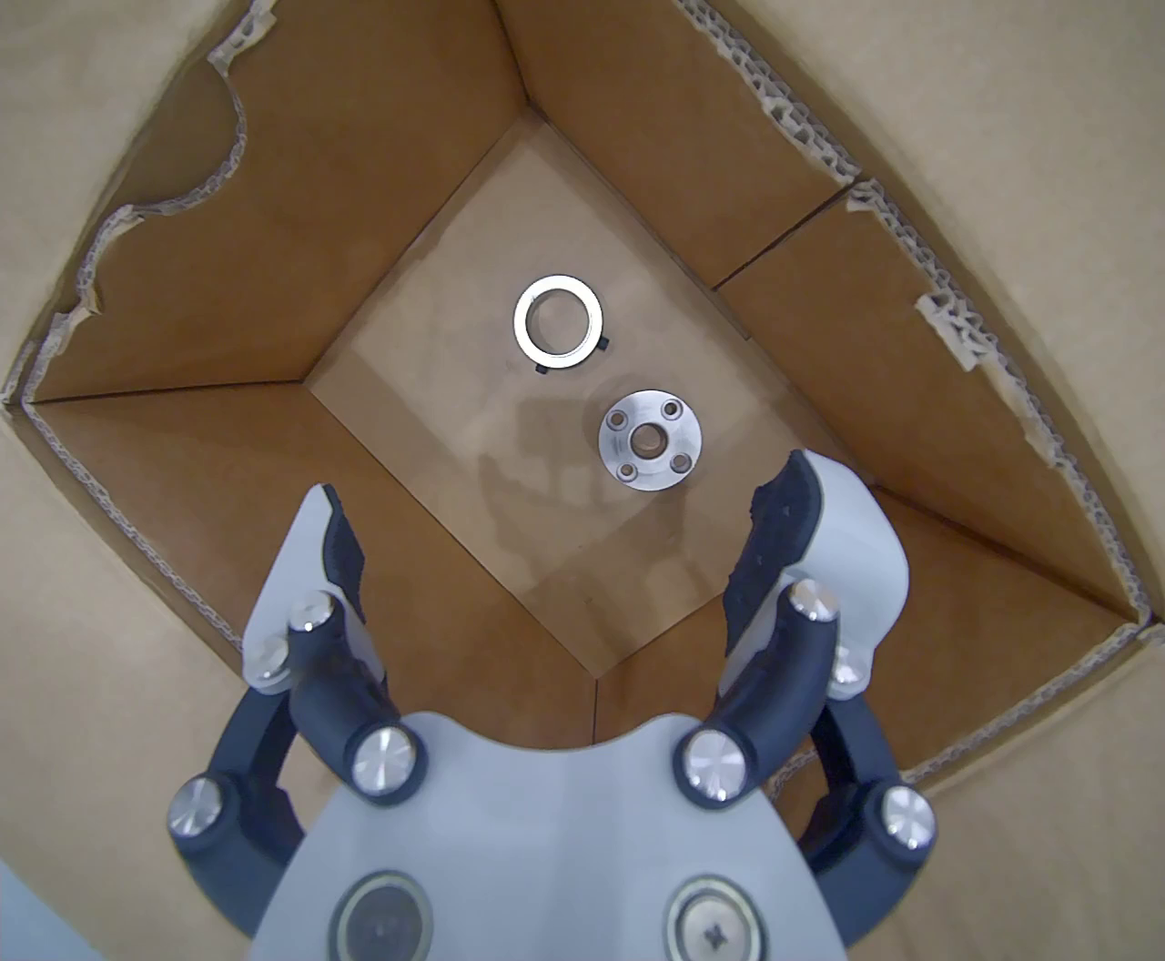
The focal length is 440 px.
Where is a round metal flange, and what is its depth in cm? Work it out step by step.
Position in the image: (649, 435)
Edge pixels: (599, 440), (701, 440)
Apparent span = 701 - 599 = 102 px
True span ≈ 5.6 cm
Depth = focal length · true span / apparent span = 440 · 5.6 / 102 = 24.2 cm
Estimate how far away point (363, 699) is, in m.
0.070
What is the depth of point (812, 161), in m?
0.097
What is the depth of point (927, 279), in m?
0.096
